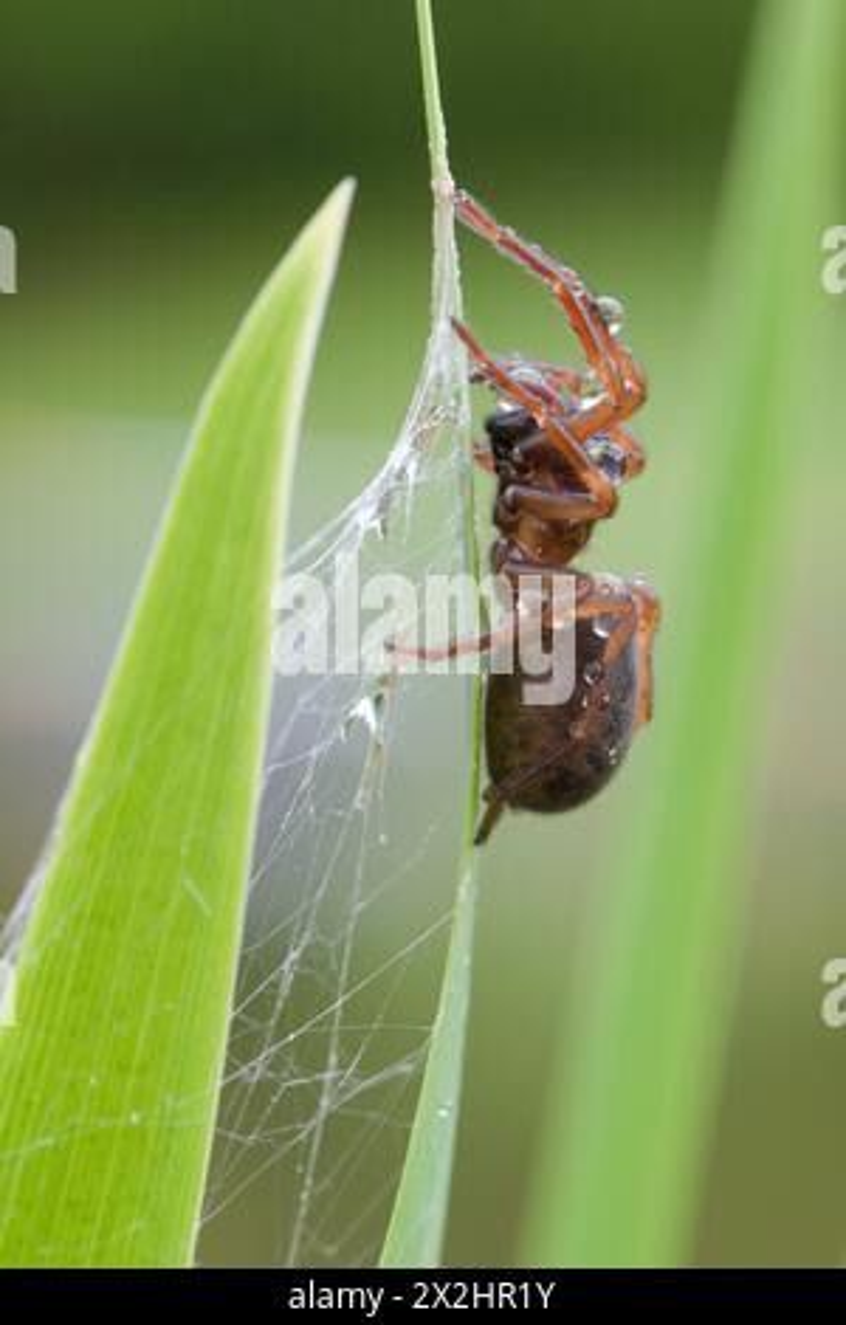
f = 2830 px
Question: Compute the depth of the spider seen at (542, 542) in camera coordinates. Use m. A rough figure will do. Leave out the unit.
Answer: 0.06

